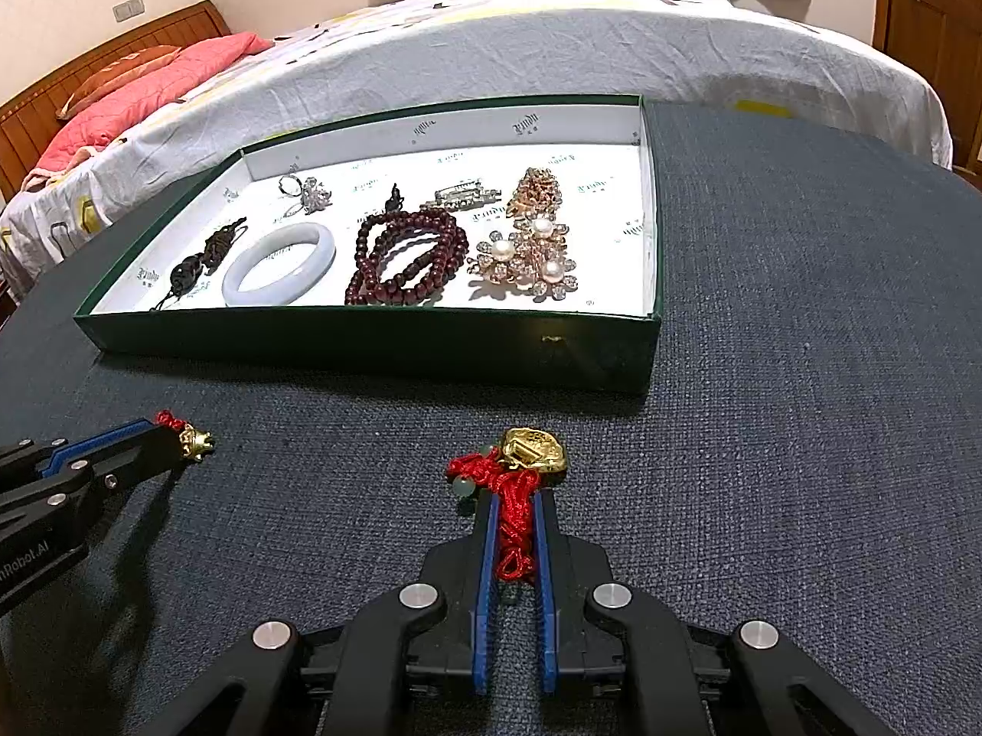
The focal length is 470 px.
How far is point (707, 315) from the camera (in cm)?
17.2
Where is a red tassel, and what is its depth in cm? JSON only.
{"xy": [514, 486], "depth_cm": 12.8}
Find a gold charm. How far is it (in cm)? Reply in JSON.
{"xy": [523, 448], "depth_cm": 13.6}
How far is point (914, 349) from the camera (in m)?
0.15
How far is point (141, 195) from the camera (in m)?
0.56
